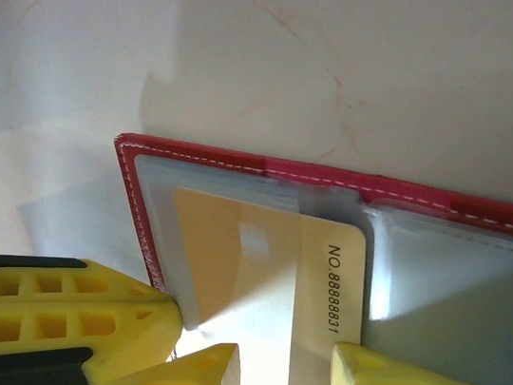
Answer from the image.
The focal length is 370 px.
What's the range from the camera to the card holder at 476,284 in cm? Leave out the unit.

6.8

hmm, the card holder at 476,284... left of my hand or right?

right

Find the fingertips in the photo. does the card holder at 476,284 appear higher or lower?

higher

